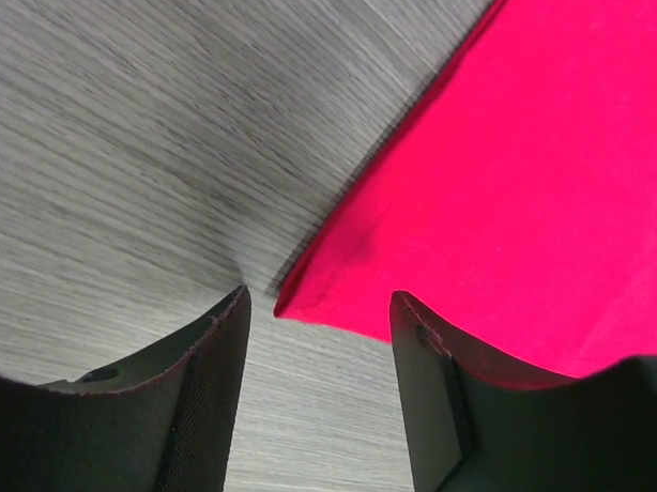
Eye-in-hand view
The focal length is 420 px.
Estimate the camera's range to the surface at [521, 287]. Measure in mm. A rough figure will do. Answer in a sentence. The surface at [521, 287] has a depth from the camera of 205 mm.
Could you estimate how much farther the surface at [589, 346] is from the camera than the surface at [257, 338]? Measure in mm. A rough figure will do. Answer in a sentence. The distance from the camera to the surface at [589, 346] exceeds that to the surface at [257, 338] by 89 mm.
How far into the scene is the surface at [234, 276], counting from the camera? Measure in mm. A rough figure will do. Answer in a sentence. The surface at [234, 276] appears at a camera distance of 149 mm.
Of the surface at [280, 57] and the surface at [595, 135], which has the smaller depth? Answer in a sentence. In the depth comparison of the surface at [280, 57] and the surface at [595, 135], the closer one is the surface at [280, 57].
i need the depth for the surface at [502, 280]
Measure in mm. A rough figure will do. Answer in a sentence. The surface at [502, 280] has a depth from the camera of 198 mm.
In three-dimensional space, how far apart are the surface at [280, 57] and the surface at [589, 346]? Measure in mm. A rough figure will do. Answer in a sentence. The distance from the surface at [280, 57] to the surface at [589, 346] is 252 mm.
